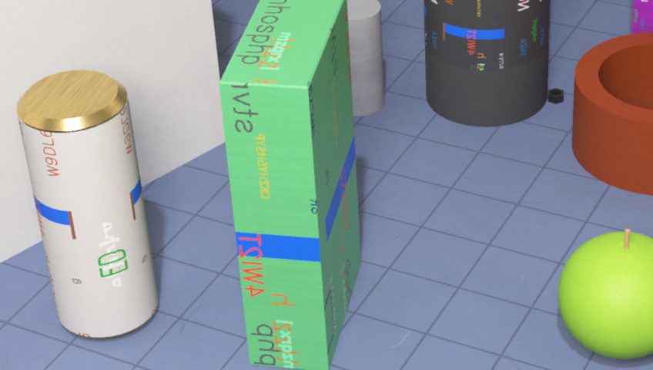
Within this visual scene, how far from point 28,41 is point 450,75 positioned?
260 millimetres

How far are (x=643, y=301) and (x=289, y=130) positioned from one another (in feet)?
0.612

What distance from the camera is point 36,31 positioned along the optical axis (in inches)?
31.80

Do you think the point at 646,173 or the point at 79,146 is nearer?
the point at 79,146

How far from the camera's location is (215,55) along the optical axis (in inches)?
35.68

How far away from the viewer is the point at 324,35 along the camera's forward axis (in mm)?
706

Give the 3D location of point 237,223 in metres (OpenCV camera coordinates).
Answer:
(-0.042, 0.018, 0.720)

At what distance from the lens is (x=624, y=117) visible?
0.850m

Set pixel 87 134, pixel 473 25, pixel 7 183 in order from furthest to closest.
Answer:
pixel 473 25 → pixel 7 183 → pixel 87 134

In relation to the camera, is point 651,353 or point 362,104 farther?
point 362,104

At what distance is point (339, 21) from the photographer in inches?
28.70

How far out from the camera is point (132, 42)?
85.7cm

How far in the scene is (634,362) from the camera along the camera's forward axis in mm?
757

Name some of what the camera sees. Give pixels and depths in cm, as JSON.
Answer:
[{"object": "nut", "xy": [555, 95], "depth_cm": 95.3}]

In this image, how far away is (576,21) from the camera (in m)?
1.039

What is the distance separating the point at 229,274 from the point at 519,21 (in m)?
0.229

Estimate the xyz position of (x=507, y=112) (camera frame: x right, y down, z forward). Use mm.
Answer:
(110, -44, 933)

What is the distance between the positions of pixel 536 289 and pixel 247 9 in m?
0.364
